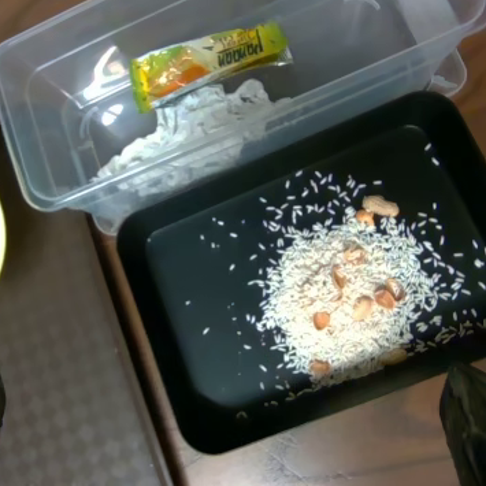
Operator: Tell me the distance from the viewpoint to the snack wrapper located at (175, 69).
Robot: approximately 36.6 centimeters
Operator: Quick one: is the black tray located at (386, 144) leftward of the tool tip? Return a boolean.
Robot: false
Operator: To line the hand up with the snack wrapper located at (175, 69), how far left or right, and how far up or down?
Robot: left 3.6 centimeters; up 4.6 centimeters
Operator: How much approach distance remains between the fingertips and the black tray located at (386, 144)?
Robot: approximately 28.7 centimeters
